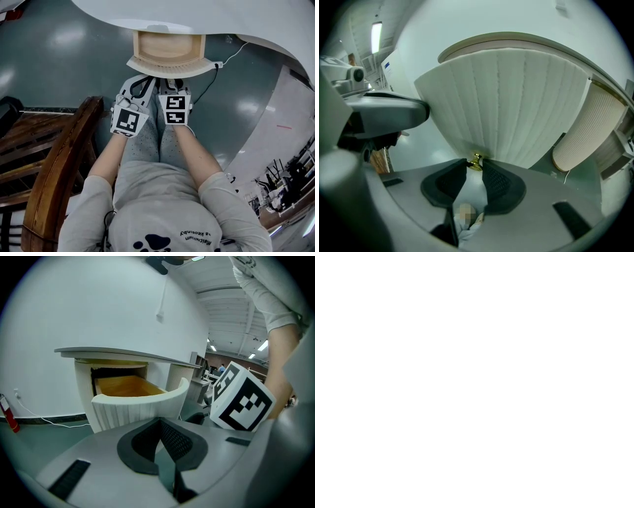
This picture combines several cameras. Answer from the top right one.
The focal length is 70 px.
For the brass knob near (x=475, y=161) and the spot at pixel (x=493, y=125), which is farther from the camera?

the brass knob near (x=475, y=161)

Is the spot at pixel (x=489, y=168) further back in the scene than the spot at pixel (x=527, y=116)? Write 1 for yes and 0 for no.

1

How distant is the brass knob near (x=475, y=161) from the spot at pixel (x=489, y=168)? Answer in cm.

2.5 cm

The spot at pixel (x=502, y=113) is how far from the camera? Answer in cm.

6.6 cm

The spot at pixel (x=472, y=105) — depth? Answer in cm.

6.7 cm

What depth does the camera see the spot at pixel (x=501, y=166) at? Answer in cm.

7.8 cm

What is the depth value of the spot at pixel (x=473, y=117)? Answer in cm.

7.6 cm

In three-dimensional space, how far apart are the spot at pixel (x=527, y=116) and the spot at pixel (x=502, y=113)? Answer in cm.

2.5 cm

